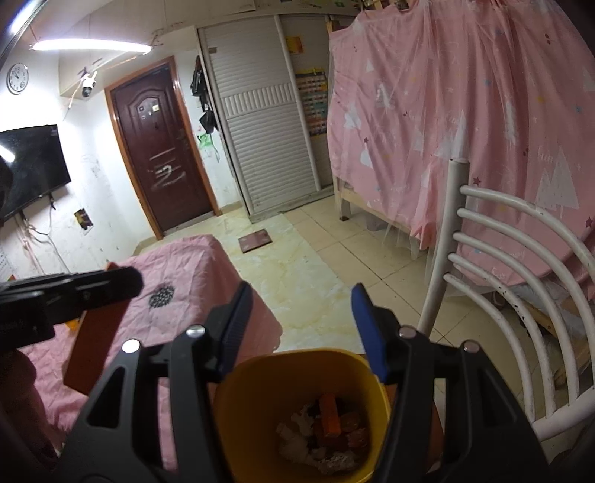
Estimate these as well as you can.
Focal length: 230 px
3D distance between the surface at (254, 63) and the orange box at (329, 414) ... 2.291 m
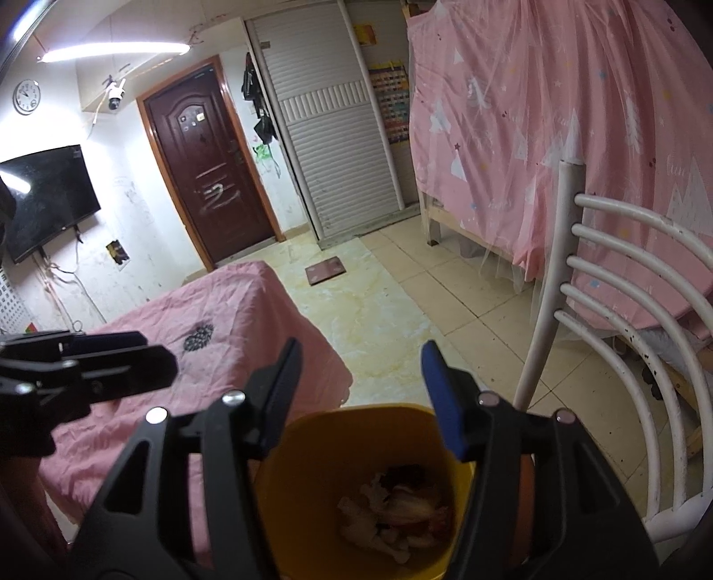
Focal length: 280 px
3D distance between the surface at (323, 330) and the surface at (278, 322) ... 1.095 m
